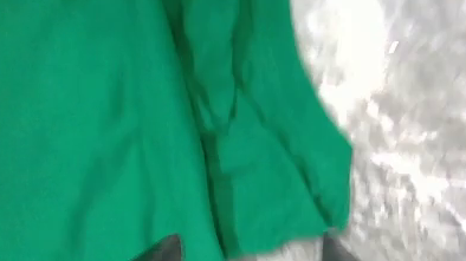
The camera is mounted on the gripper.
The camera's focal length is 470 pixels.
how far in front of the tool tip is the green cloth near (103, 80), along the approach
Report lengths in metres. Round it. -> 0.12
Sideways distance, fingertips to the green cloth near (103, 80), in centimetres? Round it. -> 8 to the left
